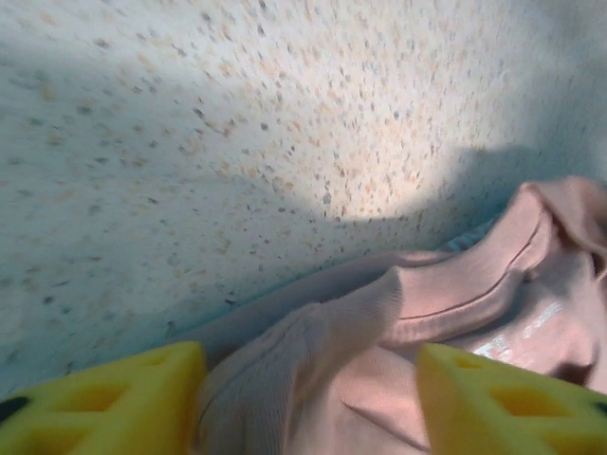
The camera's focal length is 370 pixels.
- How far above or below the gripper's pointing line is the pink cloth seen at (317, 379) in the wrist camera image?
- The pink cloth seen at (317, 379) is 0.005 m down.
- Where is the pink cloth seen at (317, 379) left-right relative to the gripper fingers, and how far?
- Roughly 0.002 m right.
